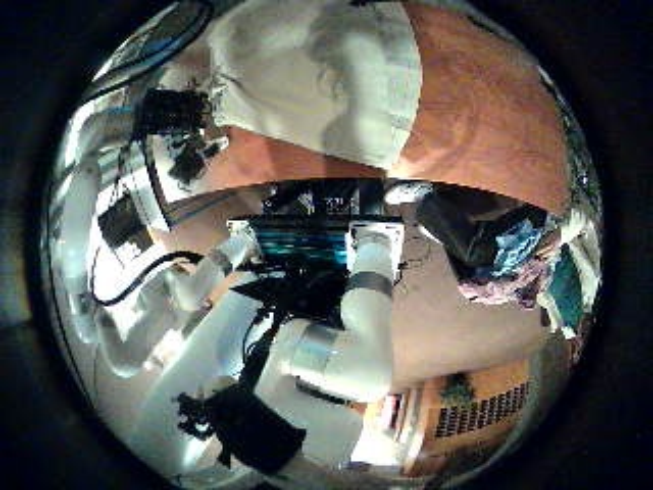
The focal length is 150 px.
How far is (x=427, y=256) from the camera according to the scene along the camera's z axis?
1.080 metres

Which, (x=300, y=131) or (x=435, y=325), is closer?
(x=300, y=131)

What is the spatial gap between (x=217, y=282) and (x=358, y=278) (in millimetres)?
412

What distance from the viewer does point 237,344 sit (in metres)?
0.622

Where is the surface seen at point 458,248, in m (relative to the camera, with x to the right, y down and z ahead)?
(0.535, 0.027, 0.474)

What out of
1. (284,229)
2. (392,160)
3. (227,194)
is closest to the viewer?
(392,160)

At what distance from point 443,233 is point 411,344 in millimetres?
2184

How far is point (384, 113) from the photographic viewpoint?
187mm

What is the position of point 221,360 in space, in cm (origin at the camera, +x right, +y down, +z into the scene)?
(-47.5, 56.8, 53.0)

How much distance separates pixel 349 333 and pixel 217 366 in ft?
2.487

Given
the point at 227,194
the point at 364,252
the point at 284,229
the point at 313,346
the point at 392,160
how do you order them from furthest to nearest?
the point at 227,194 → the point at 284,229 → the point at 364,252 → the point at 392,160 → the point at 313,346

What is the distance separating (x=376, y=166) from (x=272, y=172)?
0.218m

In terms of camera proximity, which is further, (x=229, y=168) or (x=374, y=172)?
(x=229, y=168)

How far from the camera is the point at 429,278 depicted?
1.173 meters

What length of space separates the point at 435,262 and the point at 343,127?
129.0 cm

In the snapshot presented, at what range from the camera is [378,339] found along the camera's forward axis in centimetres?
17.3

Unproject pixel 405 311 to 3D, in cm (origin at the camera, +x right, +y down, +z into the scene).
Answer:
(93.7, 78.2, 149.6)

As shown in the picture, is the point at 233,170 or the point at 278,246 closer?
the point at 233,170

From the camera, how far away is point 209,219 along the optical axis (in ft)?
5.784

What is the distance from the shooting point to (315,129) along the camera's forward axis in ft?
0.769

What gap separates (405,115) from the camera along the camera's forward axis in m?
0.177

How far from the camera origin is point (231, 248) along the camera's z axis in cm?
46.3

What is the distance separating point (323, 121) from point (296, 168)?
10.5 centimetres
